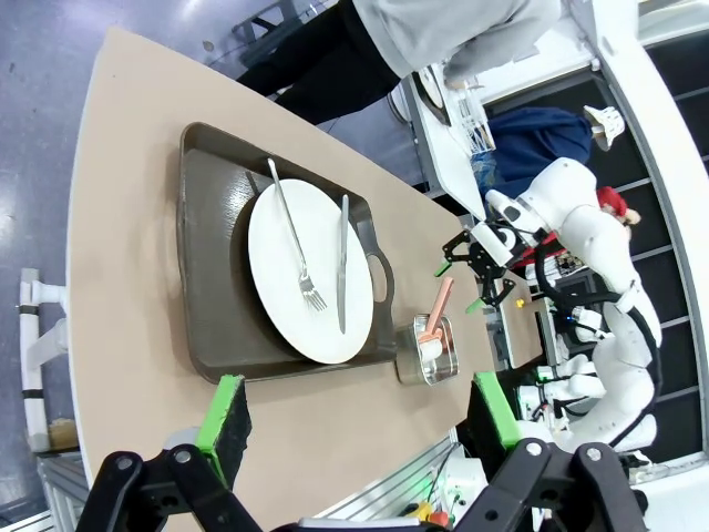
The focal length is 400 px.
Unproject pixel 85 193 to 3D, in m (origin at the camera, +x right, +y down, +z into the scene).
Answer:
(-0.244, -0.072, 0.305)

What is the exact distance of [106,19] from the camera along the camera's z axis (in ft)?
4.02

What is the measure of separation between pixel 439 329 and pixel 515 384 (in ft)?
5.14

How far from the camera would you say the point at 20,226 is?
881 mm

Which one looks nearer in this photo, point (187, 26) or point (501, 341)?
point (187, 26)

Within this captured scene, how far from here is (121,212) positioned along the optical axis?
0.34m

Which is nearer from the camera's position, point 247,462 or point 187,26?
point 247,462

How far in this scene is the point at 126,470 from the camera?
0.276 feet

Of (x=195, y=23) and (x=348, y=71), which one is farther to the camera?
(x=195, y=23)

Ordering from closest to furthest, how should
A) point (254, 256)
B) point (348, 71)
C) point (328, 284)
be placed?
1. point (254, 256)
2. point (328, 284)
3. point (348, 71)

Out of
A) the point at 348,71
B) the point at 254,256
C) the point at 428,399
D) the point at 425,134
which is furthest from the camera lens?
the point at 425,134

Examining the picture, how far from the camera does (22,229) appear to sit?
888mm

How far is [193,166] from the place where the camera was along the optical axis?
16.59 inches

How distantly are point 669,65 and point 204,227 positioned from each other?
587.3 cm

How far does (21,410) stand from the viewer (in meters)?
0.76

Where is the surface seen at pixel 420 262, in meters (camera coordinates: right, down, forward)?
(0.152, -0.023, 0.910)

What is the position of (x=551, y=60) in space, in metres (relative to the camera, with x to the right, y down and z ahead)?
(2.638, -2.826, 4.406)

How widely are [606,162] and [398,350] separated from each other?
4998 mm

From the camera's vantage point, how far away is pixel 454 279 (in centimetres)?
109.2

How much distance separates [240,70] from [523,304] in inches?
91.94

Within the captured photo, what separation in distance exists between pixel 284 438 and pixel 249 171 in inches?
13.07

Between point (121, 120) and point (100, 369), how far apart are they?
25.1 cm

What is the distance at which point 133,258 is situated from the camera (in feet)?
1.10
